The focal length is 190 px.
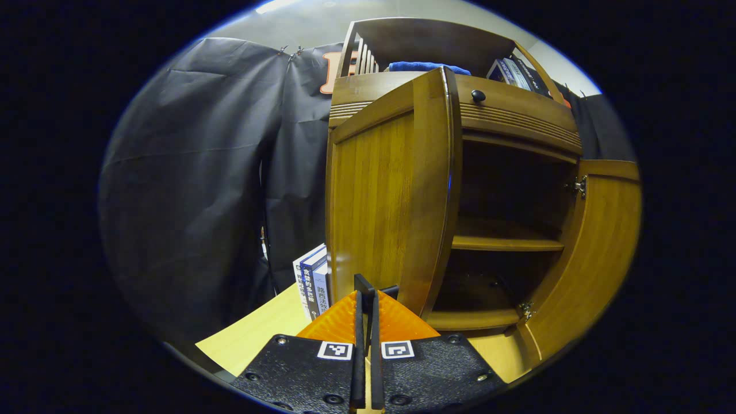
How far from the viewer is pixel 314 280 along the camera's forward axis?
375 millimetres

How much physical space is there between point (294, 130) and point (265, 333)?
74.9 cm

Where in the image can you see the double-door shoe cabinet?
[517,114]

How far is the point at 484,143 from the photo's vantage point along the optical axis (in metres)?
0.23

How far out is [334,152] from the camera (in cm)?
29.7

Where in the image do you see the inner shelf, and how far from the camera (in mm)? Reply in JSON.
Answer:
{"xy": [506, 244], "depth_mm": 257}

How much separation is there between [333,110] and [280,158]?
1.267ft

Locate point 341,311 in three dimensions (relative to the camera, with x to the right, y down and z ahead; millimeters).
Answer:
(-17, 76, 102)

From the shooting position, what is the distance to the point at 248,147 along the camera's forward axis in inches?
18.74

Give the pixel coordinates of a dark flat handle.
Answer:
(363, 286)

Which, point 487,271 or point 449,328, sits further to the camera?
point 487,271

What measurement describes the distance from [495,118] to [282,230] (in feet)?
2.38

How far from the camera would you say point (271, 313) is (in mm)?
428

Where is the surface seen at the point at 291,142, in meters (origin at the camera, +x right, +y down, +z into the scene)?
(-0.276, -0.271, 0.581)

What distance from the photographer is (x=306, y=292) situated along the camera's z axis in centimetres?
39.5

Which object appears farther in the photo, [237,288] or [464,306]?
[237,288]

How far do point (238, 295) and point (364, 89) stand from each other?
88.0 cm

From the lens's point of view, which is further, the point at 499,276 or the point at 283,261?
the point at 283,261

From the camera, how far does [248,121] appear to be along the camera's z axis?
0.46 metres

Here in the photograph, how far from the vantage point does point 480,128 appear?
0.711 ft

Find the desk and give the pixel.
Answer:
(253, 339)
